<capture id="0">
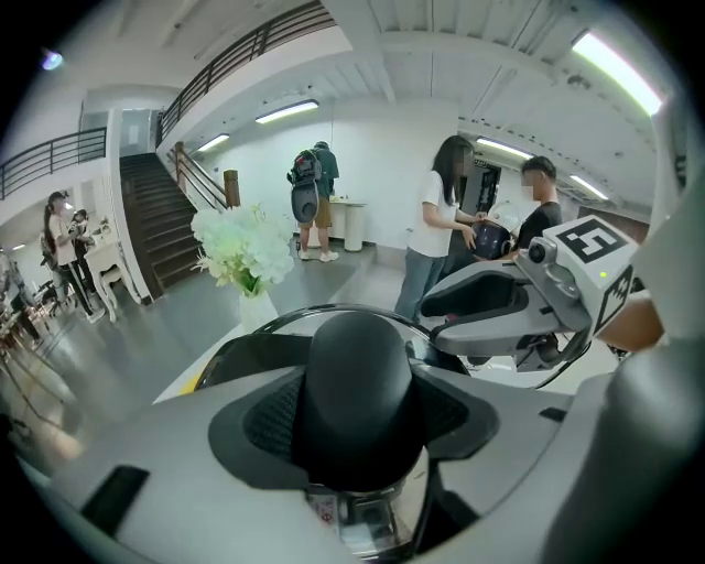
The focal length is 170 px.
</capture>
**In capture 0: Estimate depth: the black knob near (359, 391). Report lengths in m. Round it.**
0.08m

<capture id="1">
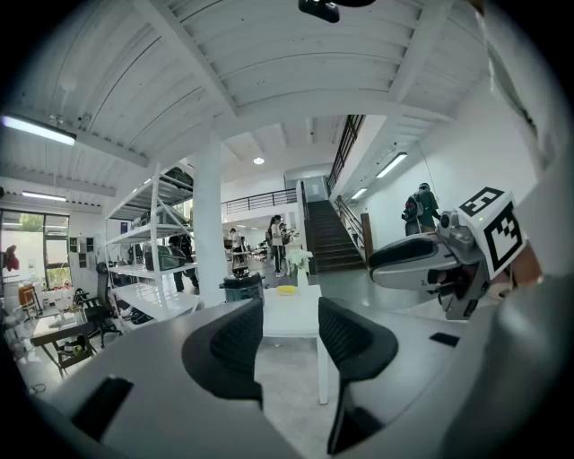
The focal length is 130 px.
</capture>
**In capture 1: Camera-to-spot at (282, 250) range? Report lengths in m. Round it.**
3.53m

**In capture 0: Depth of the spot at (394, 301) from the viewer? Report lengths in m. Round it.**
1.82m

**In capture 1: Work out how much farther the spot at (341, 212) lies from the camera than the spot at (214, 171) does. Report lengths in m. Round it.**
3.56m

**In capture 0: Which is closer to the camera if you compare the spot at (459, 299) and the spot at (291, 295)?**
the spot at (459, 299)

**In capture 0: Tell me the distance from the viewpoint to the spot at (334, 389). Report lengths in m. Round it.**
0.08m

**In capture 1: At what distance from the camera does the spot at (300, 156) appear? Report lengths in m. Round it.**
7.04m

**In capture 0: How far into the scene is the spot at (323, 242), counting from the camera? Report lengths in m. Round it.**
2.16m

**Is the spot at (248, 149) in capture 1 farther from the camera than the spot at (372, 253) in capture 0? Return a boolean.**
true

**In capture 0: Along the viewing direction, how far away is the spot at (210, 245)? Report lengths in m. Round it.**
0.15m

